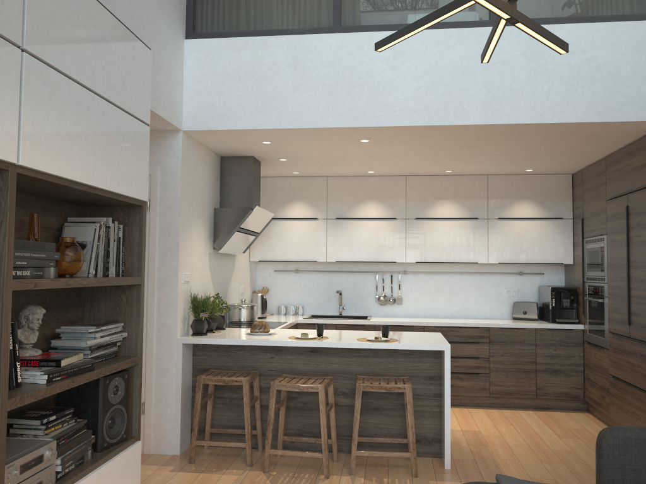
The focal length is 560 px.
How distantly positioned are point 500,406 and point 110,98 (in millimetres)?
4744

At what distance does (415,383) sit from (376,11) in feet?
9.07

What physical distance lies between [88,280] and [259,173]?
10.4ft

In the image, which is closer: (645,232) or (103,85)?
(103,85)

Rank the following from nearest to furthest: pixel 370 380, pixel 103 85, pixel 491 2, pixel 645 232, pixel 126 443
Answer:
1. pixel 491 2
2. pixel 103 85
3. pixel 126 443
4. pixel 370 380
5. pixel 645 232

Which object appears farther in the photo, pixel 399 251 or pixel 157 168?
pixel 399 251

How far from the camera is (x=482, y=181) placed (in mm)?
5962

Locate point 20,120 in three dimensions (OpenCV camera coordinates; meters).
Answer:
(-1.01, -0.40, 1.86)

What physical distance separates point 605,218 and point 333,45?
285 cm

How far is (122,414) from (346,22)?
3.08 meters

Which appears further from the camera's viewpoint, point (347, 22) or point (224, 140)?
point (224, 140)

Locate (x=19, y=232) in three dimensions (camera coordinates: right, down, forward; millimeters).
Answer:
(-1277, -41, 2356)

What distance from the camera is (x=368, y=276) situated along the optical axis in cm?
637

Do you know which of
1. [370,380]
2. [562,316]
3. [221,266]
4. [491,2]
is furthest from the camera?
[562,316]

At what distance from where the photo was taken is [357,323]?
5764 millimetres

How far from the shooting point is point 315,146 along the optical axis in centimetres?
470

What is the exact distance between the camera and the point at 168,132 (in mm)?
4221

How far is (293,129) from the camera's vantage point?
4145 millimetres

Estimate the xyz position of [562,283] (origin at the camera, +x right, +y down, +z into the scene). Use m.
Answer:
(2.62, 0.45, 6.12)

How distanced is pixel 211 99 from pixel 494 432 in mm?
3581

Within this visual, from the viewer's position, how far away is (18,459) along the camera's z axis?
1905 mm

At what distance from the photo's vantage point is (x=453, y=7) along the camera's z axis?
1564 mm

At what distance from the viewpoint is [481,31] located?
13.1 feet
